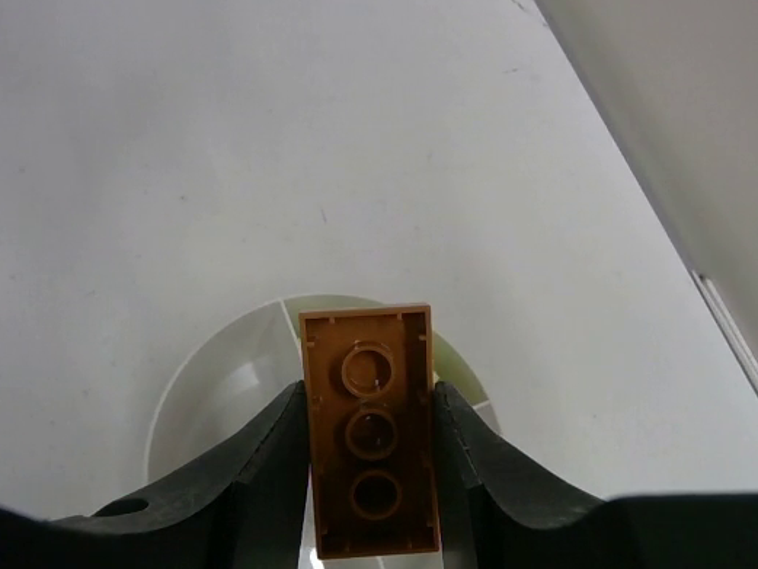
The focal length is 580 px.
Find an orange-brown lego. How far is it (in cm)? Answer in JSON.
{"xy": [367, 355], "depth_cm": 13.9}
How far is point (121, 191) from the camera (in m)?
0.348
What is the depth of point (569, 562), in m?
0.044
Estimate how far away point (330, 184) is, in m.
0.393
